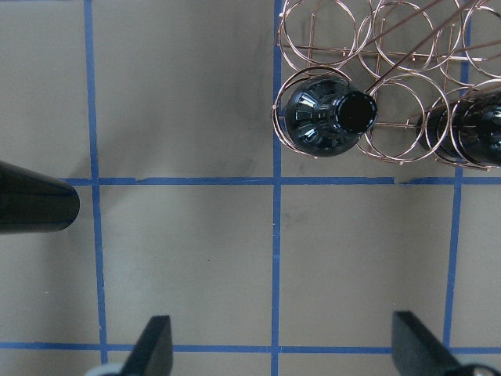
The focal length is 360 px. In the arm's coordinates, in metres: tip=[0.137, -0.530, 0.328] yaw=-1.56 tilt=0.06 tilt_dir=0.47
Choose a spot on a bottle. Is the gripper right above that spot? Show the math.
Bottle: at (329, 113)
Going straight down, the gripper lands at: (268, 216)
Gap right in the picture ≈ 0.038 m
Gap up in the picture ≈ 0.100 m
Picture right, in the arm's axes = (cos(yaw), sin(yaw)) = (cos(-1.56), sin(-1.56)) = (0.011, -1.000)
Picture up, in the arm's axes = (-sin(yaw), cos(yaw)) = (1.000, 0.011)
Move = gap right × picture right + gap up × picture up = 0.038 × (0.011, -1.000) + 0.100 × (1.000, 0.011) = (0.100, -0.037) m
Target = tip + move = (0.137, -0.530) + (0.100, -0.037) = (0.237, -0.567) m
Length of the move = √(0.100² + (-0.037)²) = 0.107 m
Lined up (within 0.02 m)? 0.107 ≥ 0.02, so no
